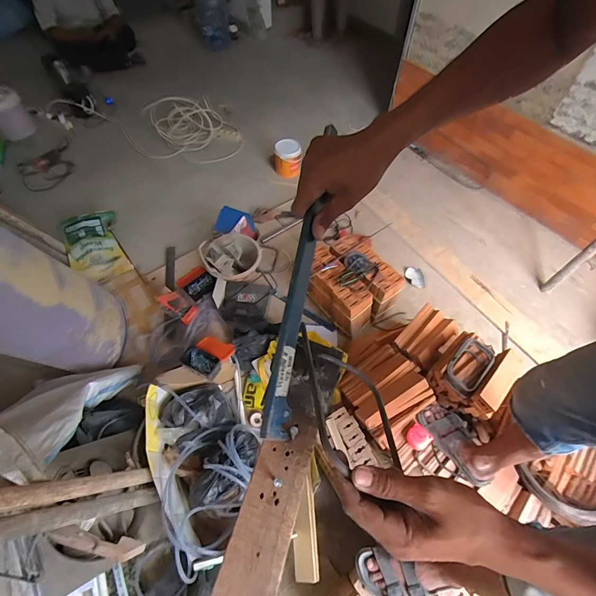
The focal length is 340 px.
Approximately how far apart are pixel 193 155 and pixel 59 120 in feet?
2.96

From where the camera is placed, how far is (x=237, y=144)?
2234mm

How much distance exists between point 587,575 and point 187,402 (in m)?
1.11

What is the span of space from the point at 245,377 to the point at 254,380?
5.8cm

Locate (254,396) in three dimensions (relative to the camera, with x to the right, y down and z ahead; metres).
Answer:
(-0.168, 0.381, 1.312)

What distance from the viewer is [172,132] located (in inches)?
85.07

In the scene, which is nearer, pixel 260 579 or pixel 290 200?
pixel 260 579

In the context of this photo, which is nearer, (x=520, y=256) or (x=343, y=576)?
(x=343, y=576)

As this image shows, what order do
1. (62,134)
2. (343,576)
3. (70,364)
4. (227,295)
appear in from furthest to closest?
(62,134) → (227,295) → (70,364) → (343,576)

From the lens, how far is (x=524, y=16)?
349mm

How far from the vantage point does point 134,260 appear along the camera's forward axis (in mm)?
1667

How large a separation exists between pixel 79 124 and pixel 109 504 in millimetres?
2319

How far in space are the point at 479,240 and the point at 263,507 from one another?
1876 millimetres

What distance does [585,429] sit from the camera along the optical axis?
608 millimetres

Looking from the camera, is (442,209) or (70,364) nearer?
(70,364)

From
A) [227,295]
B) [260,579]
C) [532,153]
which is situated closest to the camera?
[260,579]

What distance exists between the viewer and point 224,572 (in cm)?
31.8

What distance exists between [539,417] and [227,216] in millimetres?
1412

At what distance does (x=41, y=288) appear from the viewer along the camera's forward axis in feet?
3.52

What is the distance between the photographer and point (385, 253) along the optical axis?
1.73m

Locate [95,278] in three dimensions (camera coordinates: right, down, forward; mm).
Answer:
(-972, -93, 1622)

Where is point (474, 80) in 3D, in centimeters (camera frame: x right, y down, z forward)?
(19.1, -23.6, 36.6)

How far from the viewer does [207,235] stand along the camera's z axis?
79.58 inches
